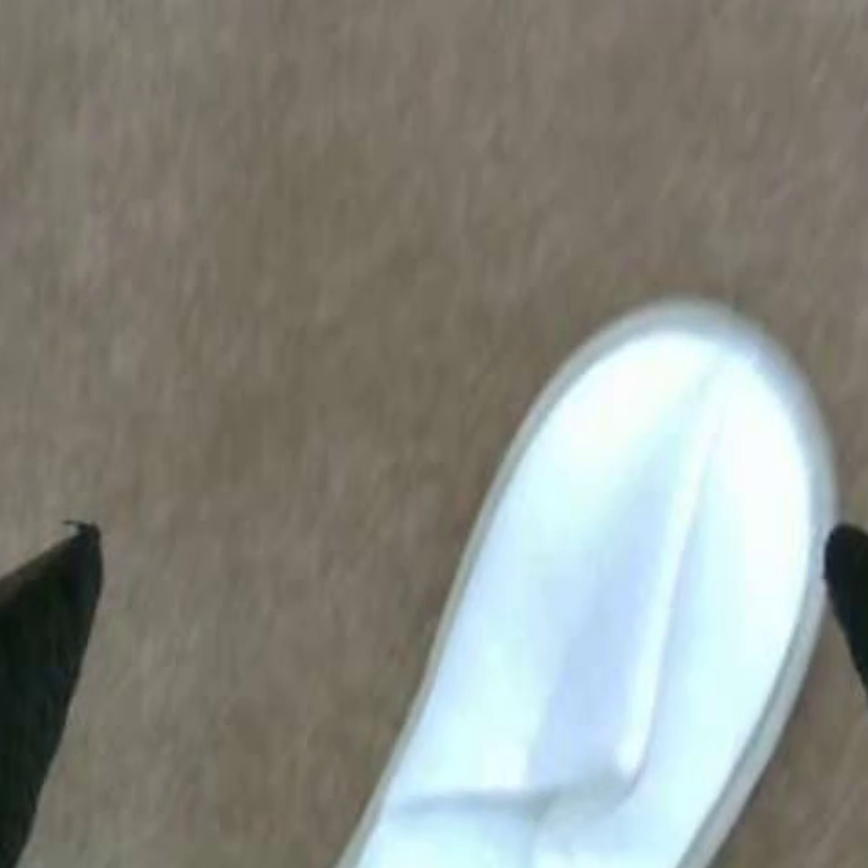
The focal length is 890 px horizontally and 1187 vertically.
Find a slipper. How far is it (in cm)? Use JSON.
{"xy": [580, 730], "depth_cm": 33.1}
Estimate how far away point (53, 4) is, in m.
0.534
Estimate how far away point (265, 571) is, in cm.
41.7
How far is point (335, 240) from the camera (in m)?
0.438
